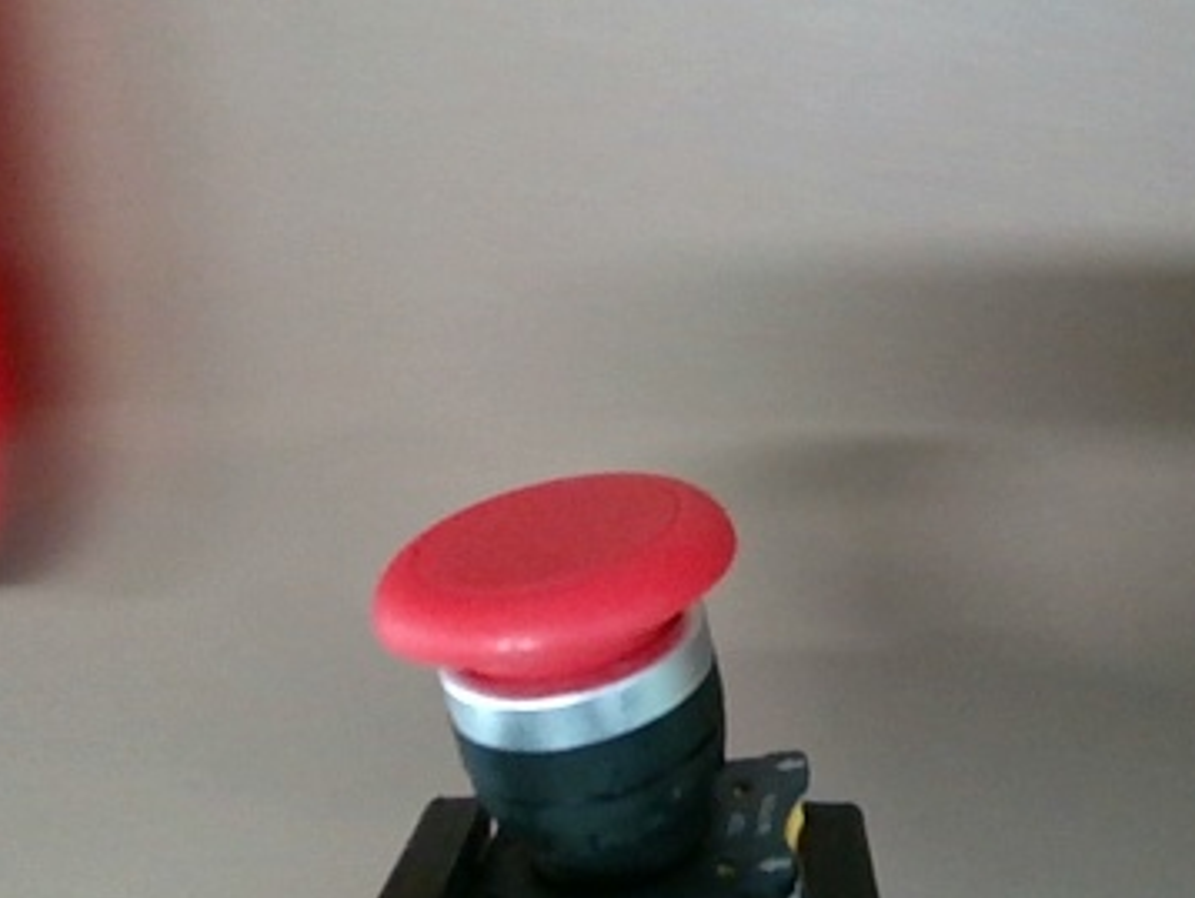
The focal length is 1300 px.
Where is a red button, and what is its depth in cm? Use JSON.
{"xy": [559, 579], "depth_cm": 13.2}
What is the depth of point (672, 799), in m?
0.137
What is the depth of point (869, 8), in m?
0.208
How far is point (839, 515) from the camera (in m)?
0.231
